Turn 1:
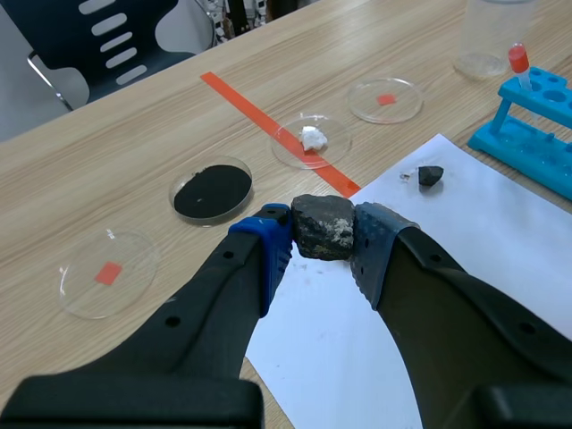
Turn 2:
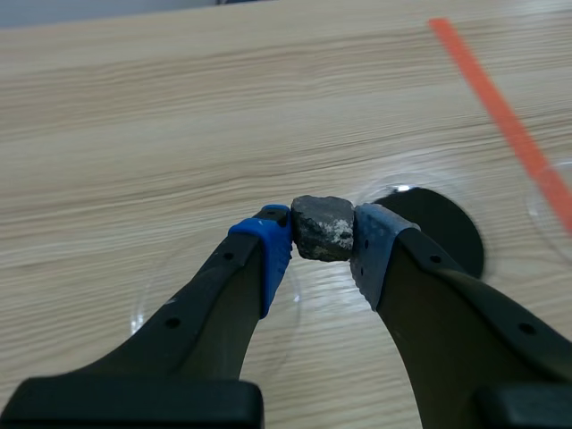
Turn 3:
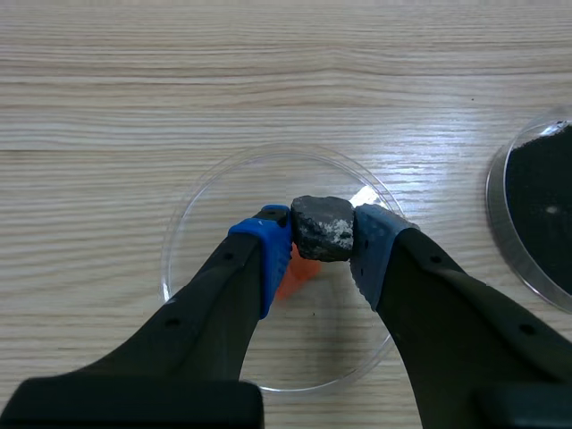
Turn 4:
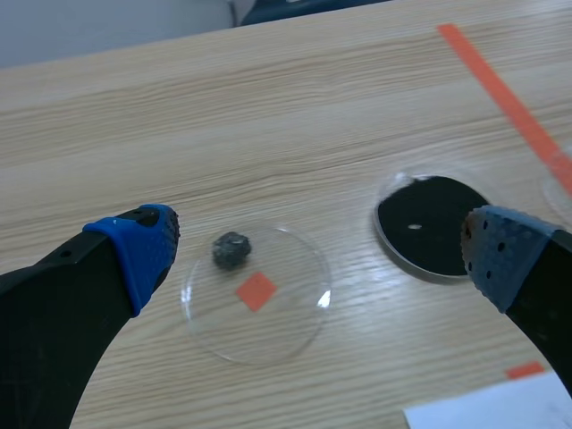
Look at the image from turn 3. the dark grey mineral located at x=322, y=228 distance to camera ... 126 mm
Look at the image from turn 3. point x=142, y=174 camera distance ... 141 mm
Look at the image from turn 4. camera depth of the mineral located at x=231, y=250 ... 211 mm
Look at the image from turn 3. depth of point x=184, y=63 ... 157 mm
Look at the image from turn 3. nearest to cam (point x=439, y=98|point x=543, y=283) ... Point x=543, y=283
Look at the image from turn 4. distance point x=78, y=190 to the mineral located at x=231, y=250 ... 149 mm
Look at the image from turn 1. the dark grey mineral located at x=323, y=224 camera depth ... 138 mm
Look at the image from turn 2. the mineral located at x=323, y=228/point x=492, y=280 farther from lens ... Point x=492, y=280
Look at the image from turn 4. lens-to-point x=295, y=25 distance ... 376 mm
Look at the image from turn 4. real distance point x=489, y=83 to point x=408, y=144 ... 109 mm
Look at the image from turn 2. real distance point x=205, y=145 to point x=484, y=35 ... 278 mm
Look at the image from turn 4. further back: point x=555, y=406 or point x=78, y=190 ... Point x=78, y=190
